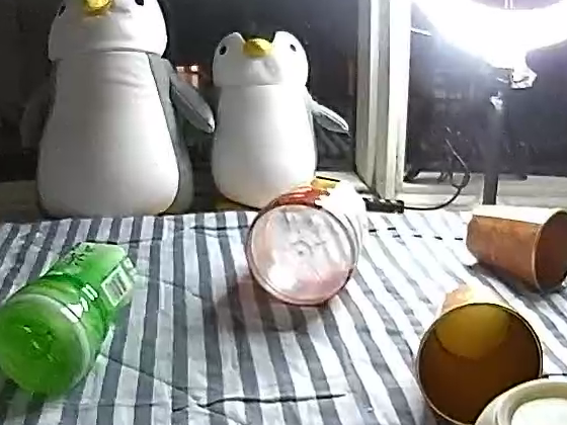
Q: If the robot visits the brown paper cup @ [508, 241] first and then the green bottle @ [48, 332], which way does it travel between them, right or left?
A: left
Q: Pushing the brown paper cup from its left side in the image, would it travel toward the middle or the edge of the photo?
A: the edge
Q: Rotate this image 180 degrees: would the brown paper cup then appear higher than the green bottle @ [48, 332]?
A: no
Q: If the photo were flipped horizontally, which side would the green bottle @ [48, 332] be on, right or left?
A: right
